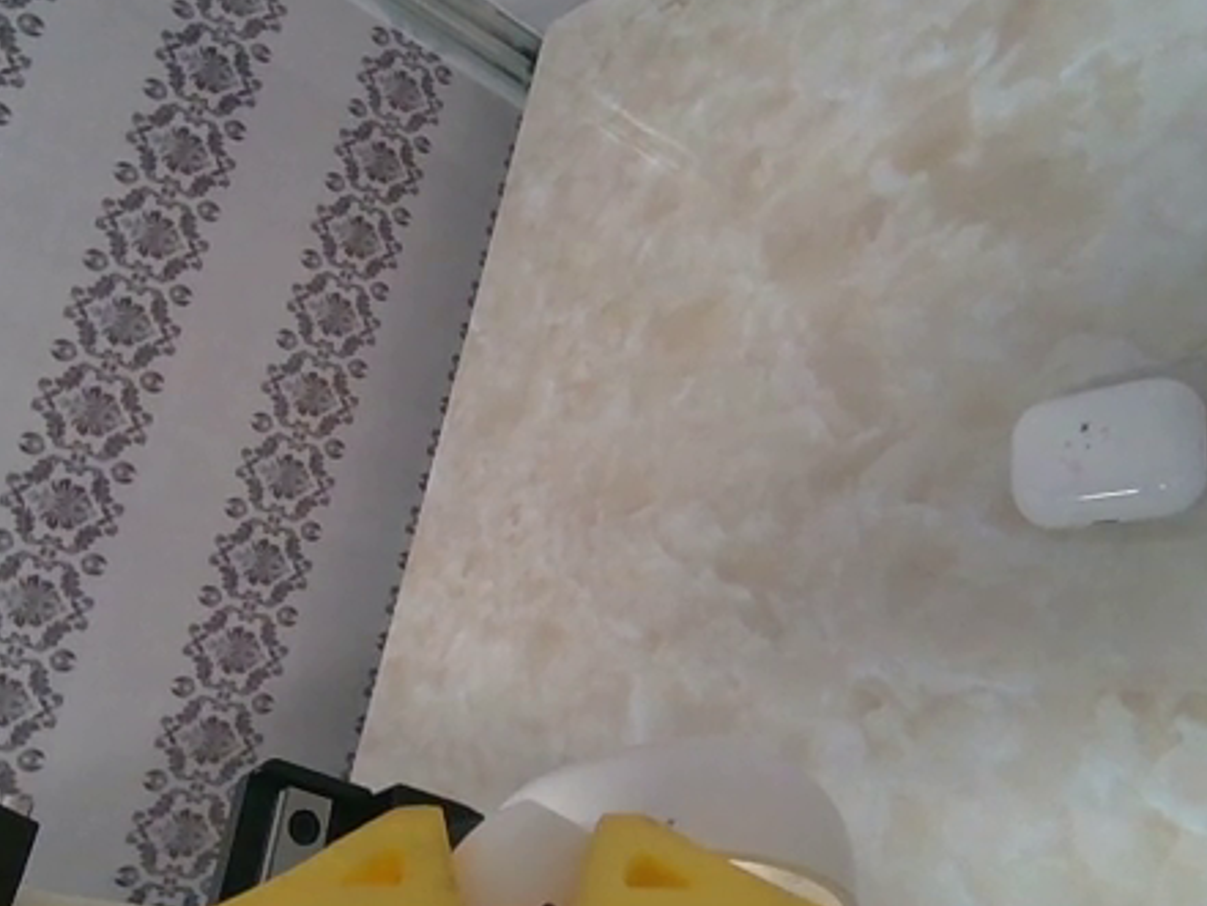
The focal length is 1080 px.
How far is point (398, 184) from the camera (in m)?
0.79
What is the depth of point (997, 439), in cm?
39.2
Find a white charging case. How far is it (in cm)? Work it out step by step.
Pixel: (1107, 453)
Endpoints: (1103, 386), (1116, 522)
Span in the image = √((1116 − 1103)² + (522 − 386)²) = 137 px
Actual span ≈ 4.4 cm
Distance from the camera = focal length × actual span / span in the image = 1080 × 4.4 / 137 = 34.7 cm
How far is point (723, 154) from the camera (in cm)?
57.3
